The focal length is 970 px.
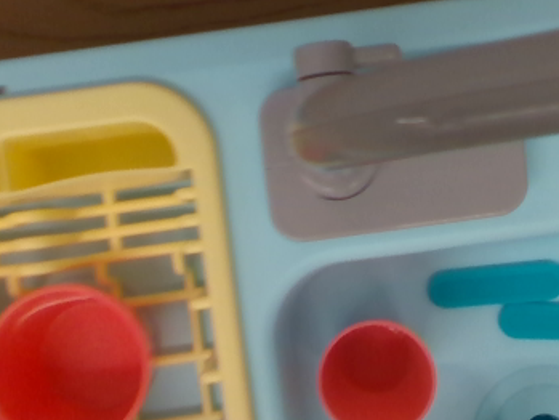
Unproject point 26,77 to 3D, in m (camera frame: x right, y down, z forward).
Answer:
(-0.085, -0.044, 0.337)

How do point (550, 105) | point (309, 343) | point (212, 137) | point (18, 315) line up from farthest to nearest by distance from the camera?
1. point (309, 343)
2. point (18, 315)
3. point (212, 137)
4. point (550, 105)

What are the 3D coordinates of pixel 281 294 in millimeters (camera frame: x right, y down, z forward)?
(1, 28, 326)

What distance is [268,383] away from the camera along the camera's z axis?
326 mm

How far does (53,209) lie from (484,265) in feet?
0.544

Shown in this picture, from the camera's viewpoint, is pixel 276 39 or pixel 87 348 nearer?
pixel 276 39

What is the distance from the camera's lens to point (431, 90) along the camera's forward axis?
164mm

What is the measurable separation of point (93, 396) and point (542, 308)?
17.8cm

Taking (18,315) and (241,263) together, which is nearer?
(241,263)

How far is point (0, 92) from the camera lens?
13.23 inches

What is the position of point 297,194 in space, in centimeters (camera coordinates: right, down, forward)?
(0.6, -0.5, 31.1)

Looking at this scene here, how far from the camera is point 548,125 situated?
6.20 inches

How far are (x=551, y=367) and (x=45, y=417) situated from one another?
195 mm

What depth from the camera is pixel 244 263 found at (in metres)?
0.326

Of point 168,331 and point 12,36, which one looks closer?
point 168,331

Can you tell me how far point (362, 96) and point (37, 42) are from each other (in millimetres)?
298

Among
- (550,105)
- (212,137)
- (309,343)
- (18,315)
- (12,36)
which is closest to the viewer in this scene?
(550,105)

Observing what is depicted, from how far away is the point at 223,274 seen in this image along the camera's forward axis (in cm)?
32.2

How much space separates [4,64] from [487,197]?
16.9 cm

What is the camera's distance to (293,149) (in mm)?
199

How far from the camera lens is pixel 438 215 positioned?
12.19 inches

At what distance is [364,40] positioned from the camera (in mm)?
324

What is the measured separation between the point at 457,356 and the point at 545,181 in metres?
0.095
